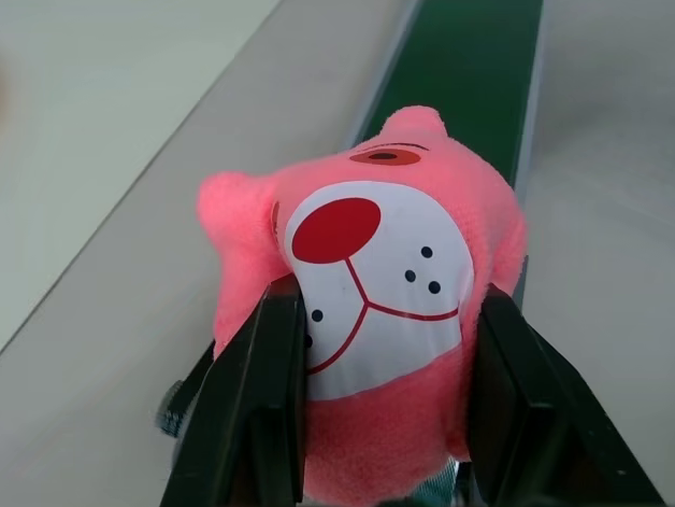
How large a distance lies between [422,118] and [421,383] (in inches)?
3.46

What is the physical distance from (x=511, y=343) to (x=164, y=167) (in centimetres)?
26.5

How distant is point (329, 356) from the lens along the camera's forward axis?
0.247 feet

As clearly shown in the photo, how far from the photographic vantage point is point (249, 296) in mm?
110

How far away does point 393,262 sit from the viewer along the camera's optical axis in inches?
3.03

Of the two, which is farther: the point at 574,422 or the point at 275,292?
the point at 275,292

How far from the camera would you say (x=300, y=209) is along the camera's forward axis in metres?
0.085

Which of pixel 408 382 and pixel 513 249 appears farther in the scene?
pixel 513 249

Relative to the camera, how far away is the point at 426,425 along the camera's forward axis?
76mm

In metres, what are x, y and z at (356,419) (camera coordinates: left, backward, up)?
(-0.003, -0.075, -0.029)

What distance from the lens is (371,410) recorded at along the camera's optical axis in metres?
0.074

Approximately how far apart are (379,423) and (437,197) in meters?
0.043

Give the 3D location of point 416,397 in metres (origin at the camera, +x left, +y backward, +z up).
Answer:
(-0.014, -0.074, -0.025)

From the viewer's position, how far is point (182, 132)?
29.8 centimetres

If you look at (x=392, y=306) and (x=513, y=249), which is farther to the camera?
(x=513, y=249)

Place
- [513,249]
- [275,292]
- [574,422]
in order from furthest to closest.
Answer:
1. [513,249]
2. [275,292]
3. [574,422]

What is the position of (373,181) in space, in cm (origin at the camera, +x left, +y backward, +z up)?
(-0.7, -8.4, 1.4)

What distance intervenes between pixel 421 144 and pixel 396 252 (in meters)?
0.036

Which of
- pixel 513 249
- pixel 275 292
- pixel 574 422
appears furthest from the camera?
pixel 513 249

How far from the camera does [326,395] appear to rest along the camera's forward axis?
7.5 cm

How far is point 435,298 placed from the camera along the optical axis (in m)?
0.075

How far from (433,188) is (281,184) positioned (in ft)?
0.119
